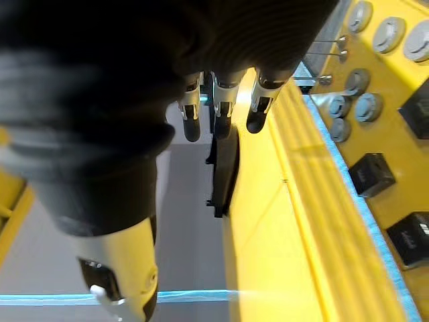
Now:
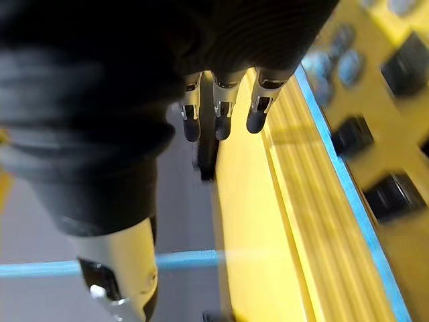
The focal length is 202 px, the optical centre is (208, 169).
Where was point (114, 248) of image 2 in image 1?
on the gripper
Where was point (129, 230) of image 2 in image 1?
on the gripper
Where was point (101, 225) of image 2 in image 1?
on the gripper
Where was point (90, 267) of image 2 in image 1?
on the gripper
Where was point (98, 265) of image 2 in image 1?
on the gripper
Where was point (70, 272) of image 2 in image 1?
[74, 304]
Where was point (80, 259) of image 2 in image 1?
on the gripper
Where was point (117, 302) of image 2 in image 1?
on the gripper
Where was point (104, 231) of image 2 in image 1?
on the gripper
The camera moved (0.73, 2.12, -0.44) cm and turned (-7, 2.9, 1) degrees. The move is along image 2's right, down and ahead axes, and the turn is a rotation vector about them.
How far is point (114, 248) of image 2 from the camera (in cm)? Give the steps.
In image 1: it moves with the camera, so can't triangulate
Estimated depth ≈ 7.3 cm
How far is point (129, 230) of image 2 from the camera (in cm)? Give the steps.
In image 1: it moves with the camera, so can't triangulate
Estimated depth ≈ 7.2 cm
